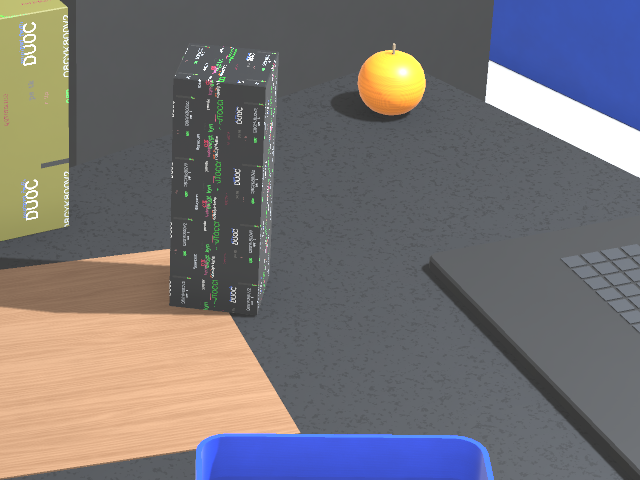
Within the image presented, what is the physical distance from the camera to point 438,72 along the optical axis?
3.581 metres

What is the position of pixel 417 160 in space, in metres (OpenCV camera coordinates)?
(0.087, -0.071, 2.107)

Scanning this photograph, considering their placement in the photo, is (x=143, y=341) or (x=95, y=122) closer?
(x=143, y=341)

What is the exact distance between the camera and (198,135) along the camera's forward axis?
5.851 feet

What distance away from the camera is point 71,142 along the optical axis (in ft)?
10.307

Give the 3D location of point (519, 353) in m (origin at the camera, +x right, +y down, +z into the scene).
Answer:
(0.153, 0.087, 1.806)

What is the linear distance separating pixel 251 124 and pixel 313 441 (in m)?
0.266

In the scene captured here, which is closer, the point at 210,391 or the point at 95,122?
the point at 210,391

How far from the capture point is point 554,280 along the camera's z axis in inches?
74.89

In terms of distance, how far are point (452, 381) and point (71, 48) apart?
1.407 meters

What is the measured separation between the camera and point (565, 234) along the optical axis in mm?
1972

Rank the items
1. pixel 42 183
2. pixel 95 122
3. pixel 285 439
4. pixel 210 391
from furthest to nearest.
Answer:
pixel 95 122 → pixel 42 183 → pixel 210 391 → pixel 285 439

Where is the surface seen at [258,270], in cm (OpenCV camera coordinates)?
(-4.8, 2.4, 183.2)

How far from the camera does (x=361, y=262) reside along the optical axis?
76.30 inches

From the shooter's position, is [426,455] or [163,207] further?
[163,207]

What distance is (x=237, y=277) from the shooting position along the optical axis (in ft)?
6.029

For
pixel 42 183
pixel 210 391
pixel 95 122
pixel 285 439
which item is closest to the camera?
pixel 285 439

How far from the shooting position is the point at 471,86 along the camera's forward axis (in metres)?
3.647

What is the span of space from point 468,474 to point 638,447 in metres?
0.130

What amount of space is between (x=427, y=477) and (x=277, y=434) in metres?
0.112

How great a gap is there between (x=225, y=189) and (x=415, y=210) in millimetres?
270

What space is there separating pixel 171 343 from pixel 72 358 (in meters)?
0.078

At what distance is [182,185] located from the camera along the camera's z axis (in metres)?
1.805
